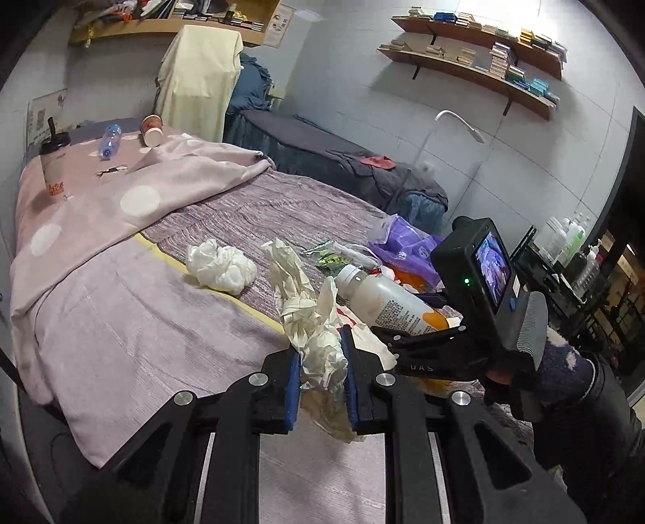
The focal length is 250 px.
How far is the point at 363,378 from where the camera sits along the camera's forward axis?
0.080 m

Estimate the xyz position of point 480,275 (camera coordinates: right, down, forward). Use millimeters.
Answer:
(103, 3, 140)

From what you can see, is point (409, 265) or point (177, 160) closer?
point (409, 265)

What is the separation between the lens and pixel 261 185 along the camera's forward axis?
54.9 centimetres

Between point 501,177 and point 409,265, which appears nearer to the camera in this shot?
point 409,265

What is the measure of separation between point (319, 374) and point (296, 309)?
3.6 centimetres

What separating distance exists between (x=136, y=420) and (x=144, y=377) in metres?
0.040

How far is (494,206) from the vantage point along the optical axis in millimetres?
1078

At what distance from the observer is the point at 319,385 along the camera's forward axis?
0.096 metres

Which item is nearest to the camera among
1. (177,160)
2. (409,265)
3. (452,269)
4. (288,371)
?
(288,371)

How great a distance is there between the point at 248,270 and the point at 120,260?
0.595 feet

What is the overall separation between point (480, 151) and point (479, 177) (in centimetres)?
15.4

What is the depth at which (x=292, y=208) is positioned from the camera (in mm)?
483

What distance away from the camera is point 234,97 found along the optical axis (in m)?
1.584

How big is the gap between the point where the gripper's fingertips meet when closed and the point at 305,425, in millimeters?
92

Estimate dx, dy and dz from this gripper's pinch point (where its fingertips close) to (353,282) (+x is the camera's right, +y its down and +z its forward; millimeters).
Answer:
(35, -21, 157)

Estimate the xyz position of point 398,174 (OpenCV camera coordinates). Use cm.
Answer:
(29.6, -38.3, 90.3)

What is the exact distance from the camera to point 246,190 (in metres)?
0.505

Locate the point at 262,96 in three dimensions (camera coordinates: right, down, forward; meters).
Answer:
(-0.599, -1.689, 1.915)

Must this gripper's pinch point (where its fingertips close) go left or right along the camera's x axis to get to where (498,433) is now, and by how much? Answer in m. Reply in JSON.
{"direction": "right", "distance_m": 0.049}

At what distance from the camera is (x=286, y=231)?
1.316ft

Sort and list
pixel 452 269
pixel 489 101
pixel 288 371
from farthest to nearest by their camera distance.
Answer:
pixel 489 101
pixel 452 269
pixel 288 371

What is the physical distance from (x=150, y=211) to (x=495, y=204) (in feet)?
4.732

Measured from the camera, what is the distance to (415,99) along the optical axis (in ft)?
4.164

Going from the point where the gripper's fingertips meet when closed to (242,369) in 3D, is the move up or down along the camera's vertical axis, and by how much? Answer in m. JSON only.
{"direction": "down", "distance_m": 0.049}

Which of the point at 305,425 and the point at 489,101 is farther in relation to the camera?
the point at 489,101

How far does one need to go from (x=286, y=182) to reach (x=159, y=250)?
402 millimetres
